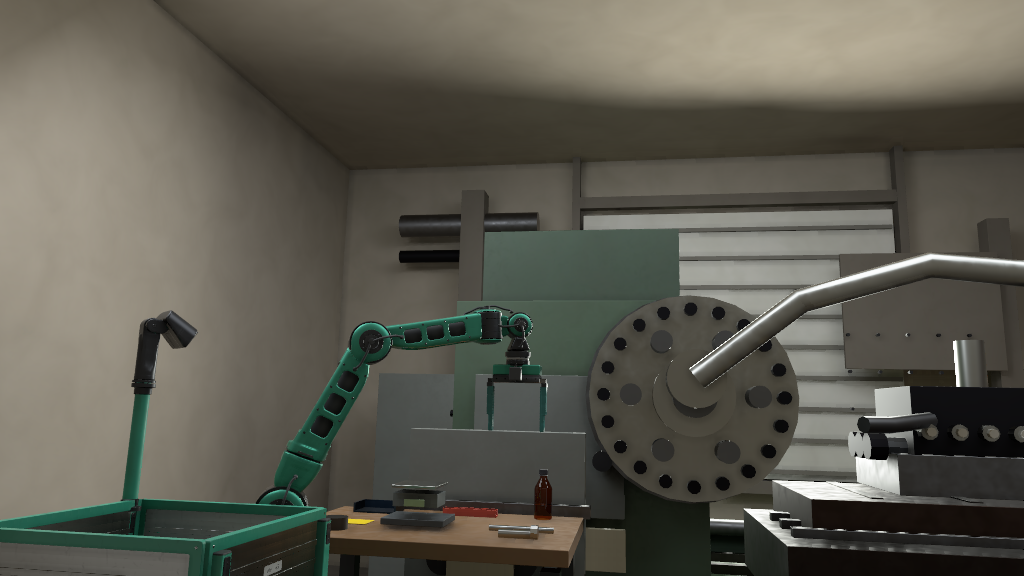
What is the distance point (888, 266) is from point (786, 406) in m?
0.55

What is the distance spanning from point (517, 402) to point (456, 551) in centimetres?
91.1

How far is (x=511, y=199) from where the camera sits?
5.75m

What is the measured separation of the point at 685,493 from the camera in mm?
2303

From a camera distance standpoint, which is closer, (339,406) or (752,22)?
(339,406)

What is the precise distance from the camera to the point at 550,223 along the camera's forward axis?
5.66 meters

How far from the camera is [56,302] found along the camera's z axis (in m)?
2.94

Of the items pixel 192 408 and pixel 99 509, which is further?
pixel 192 408

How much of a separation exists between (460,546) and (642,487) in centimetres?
90.7

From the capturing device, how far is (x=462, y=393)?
272.7cm

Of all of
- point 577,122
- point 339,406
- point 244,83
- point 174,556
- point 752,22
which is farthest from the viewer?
point 577,122

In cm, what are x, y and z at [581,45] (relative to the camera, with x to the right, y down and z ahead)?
(38.1, -133.1, 388.3)

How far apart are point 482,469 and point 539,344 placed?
55.5 cm

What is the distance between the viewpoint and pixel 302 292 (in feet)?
16.89

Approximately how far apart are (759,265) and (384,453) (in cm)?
303.4

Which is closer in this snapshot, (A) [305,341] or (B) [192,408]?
(B) [192,408]

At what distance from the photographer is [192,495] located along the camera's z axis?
12.611ft

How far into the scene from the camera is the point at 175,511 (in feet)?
5.32

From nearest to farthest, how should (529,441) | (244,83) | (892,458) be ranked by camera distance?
(529,441)
(892,458)
(244,83)

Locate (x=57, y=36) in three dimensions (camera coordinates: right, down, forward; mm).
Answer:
(-1895, -1048, 2949)

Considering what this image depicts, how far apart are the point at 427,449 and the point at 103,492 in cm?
177.7

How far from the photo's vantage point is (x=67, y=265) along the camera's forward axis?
299.6 centimetres

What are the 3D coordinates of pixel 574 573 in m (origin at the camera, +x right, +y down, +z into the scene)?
(0.201, 0.918, 2.274)
